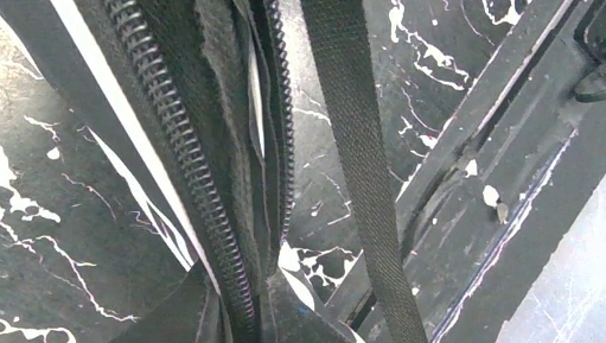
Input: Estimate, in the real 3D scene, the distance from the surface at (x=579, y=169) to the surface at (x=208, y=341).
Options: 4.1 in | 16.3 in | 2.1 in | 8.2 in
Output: 16.3 in
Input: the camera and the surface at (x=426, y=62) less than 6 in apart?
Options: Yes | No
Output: No
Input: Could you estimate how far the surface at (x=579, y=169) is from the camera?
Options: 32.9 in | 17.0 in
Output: 17.0 in
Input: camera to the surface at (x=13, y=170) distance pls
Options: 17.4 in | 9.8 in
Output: 9.8 in
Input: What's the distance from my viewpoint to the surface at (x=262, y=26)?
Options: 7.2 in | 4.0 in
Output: 4.0 in
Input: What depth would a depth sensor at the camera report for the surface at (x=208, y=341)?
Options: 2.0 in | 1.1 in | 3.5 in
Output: 3.5 in
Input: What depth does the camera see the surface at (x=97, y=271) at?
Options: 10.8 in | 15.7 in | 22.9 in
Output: 10.8 in
